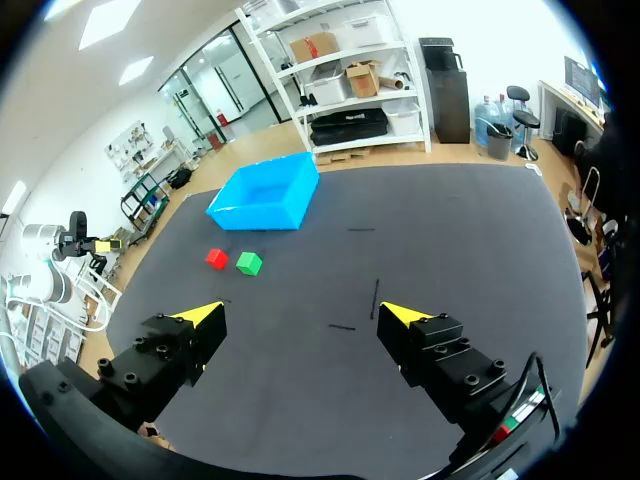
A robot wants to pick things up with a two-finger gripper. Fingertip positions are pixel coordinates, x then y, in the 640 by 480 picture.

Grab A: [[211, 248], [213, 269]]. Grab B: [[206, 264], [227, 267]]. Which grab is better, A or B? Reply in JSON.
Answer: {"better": "B", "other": "slips"}

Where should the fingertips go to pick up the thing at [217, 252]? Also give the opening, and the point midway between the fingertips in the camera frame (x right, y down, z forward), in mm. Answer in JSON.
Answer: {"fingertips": [[213, 275], [224, 249]], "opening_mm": 66, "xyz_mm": [-192, 61, 420]}

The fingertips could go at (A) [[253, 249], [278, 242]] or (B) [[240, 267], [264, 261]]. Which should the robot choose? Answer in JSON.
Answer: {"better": "B", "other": "misses"}

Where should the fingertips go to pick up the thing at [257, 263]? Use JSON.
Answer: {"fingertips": [[240, 284], [261, 249]]}

